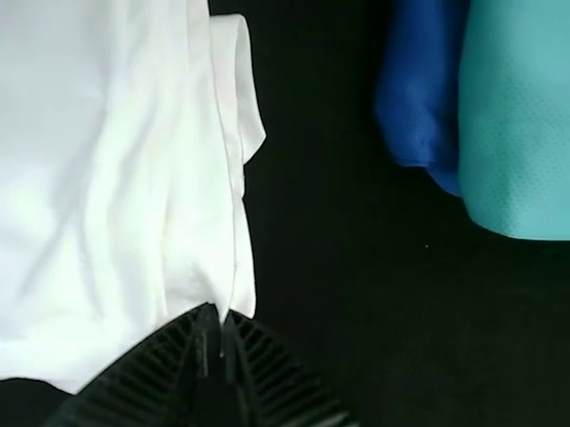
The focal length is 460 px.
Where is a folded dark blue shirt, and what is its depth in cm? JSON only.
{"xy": [421, 103], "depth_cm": 15.1}
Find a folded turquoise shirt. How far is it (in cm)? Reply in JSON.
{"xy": [520, 111], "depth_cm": 12.9}
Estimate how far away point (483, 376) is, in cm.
19.7
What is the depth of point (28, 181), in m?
0.142
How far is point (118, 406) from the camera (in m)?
0.090
